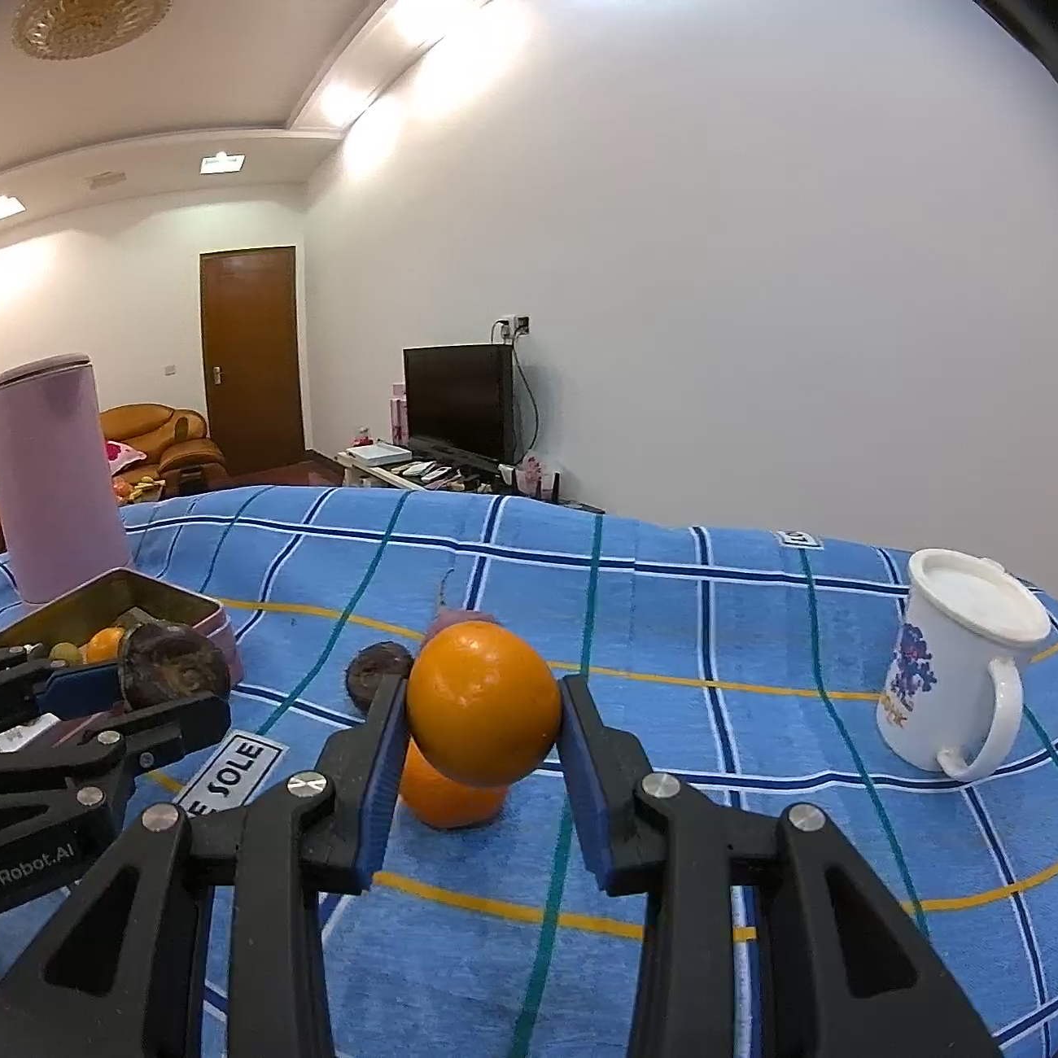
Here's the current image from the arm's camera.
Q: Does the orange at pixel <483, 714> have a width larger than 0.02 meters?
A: Yes
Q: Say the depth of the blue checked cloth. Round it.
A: That's 0.14 meters.
